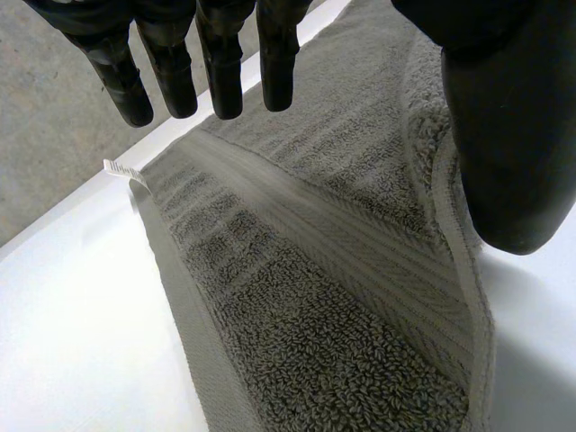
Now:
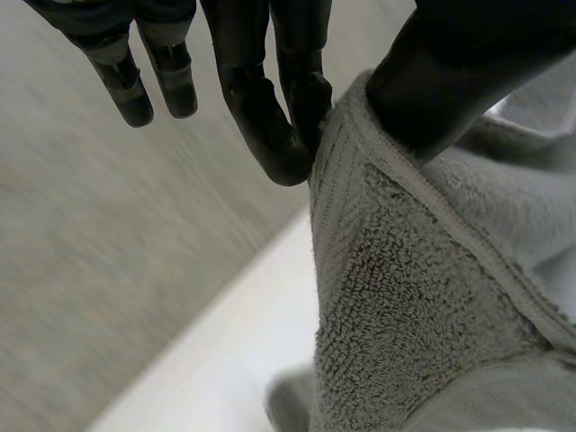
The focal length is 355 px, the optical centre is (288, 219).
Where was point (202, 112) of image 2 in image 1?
out of view
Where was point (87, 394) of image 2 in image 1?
[24, 189]
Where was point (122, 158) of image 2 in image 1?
out of view
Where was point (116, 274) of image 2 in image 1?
[46, 57]
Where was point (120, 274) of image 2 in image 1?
[51, 57]
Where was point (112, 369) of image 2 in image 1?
[50, 168]
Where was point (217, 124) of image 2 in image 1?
out of view
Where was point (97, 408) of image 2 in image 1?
[38, 205]
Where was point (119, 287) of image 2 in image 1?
[51, 74]
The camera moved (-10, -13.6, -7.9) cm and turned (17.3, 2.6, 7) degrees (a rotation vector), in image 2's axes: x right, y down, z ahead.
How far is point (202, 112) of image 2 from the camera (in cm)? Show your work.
Match in image 1: out of view, so can't triangulate
Estimated depth ≈ 71.6 cm
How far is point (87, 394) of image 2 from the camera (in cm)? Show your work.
Match in image 1: (24, 189)
Lens distortion: small
With the camera's turn undone = (24, 189) rotated by (-17.3, -2.6, -7) degrees = (-7, 335)
Disparity in x = -7 - 87 = -94 px
Pixels from centre = -7 - 288 = -295 px
Depth = (focal length × move right - pixels from centre × move ahead) / disparity = (355 × (-10) - (-295) × (-7.9)) / (-94) = (-3550 - 2330.5) / (-94) = -5880.5 / (-94) = 62.6 cm
